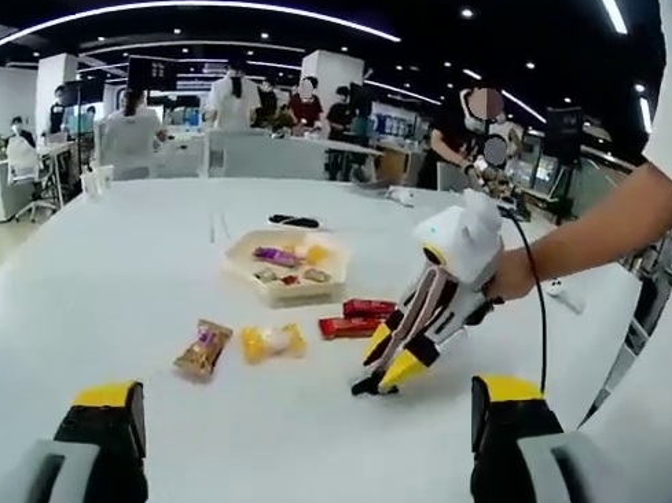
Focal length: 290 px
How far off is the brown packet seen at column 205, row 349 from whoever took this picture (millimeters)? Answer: 273 millimeters.
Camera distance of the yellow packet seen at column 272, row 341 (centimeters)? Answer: 31.5 centimeters.
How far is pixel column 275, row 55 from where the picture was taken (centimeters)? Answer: 530.2 centimeters.
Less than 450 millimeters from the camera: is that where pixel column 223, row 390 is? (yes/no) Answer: Yes.
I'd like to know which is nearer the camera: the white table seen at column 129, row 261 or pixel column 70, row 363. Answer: Pixel column 70, row 363.
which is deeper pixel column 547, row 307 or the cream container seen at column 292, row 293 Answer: Pixel column 547, row 307.
